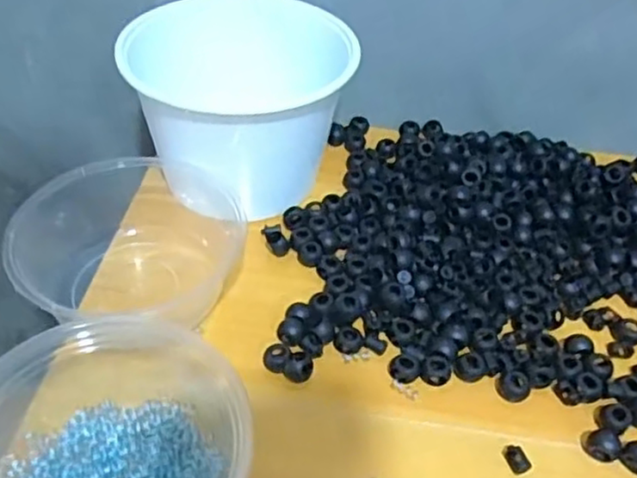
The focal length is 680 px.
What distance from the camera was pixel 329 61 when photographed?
1.564 feet

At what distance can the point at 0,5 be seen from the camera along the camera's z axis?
56.0 centimetres

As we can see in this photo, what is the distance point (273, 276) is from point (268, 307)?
0.030 m

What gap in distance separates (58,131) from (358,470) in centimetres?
45.4

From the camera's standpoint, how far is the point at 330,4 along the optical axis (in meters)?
0.546

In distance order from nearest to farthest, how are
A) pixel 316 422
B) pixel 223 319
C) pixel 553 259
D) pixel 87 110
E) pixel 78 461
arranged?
1. pixel 78 461
2. pixel 316 422
3. pixel 223 319
4. pixel 553 259
5. pixel 87 110

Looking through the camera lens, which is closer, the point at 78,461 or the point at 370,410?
the point at 78,461

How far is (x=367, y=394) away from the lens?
0.404m

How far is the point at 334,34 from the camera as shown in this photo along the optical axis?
1.592 feet

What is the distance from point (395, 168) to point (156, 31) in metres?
0.206

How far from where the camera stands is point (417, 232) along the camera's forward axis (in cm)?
47.7

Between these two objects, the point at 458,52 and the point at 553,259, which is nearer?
the point at 553,259

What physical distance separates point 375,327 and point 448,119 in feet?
0.776

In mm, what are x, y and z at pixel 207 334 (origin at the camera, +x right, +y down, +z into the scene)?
(-70, 61, 429)

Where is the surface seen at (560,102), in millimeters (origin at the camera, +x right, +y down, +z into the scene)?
(201, -114, 573)

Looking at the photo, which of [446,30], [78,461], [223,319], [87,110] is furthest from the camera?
[87,110]

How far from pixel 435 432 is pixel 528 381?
6.8 cm

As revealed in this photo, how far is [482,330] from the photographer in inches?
16.92

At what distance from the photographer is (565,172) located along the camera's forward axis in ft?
1.732

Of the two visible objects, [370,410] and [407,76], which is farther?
[407,76]

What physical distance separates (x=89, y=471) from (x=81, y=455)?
12 millimetres

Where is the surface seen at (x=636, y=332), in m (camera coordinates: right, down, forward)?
(0.202, 0.060, 0.440)

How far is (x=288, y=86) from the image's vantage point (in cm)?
46.9
